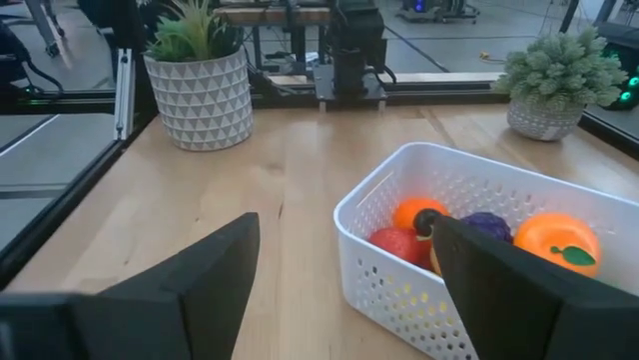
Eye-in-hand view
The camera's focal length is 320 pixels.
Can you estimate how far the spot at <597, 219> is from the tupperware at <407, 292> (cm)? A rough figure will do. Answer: 17 centimeters
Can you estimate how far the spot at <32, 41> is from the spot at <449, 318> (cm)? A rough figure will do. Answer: 546 centimeters
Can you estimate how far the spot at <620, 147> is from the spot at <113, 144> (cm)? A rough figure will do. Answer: 75 centimeters
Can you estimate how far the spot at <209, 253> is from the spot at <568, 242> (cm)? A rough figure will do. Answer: 26 centimeters
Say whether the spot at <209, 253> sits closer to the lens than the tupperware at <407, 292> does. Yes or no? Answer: yes
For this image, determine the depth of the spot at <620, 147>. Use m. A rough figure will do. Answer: 0.46 meters
